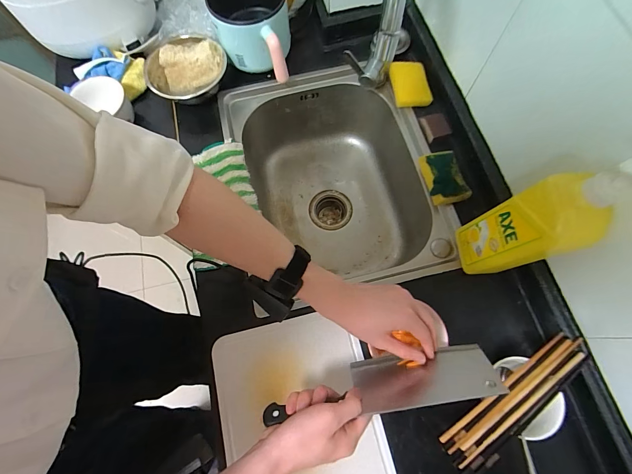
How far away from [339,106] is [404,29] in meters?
0.218

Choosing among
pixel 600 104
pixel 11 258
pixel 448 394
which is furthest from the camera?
pixel 600 104

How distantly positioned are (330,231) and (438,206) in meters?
0.286

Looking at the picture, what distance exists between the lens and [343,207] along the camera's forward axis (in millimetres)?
819

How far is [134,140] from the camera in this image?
0.860 feet

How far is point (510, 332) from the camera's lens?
0.535m

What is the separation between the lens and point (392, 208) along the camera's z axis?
2.592 feet

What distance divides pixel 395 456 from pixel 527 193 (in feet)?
1.384

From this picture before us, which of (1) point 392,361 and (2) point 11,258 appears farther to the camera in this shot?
(1) point 392,361

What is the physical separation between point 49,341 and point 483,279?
58.7 centimetres

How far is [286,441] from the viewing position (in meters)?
0.314

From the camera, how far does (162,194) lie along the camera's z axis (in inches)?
11.19

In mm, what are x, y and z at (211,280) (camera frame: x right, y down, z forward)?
(-210, 87, 621)

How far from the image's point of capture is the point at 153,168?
10.65 inches

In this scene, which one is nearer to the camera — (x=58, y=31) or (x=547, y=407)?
(x=547, y=407)

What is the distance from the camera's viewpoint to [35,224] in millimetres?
225

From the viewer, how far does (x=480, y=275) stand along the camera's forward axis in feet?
1.770

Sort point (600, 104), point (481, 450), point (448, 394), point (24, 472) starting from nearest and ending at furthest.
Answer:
point (24, 472)
point (448, 394)
point (481, 450)
point (600, 104)

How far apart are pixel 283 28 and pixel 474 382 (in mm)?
712

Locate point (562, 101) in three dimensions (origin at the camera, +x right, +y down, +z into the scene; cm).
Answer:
(41.2, -22.6, 51.7)

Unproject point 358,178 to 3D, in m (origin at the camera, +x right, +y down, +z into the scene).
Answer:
(0.114, -0.158, 0.834)

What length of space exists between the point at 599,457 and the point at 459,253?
354 millimetres

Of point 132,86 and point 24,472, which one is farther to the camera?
point 132,86
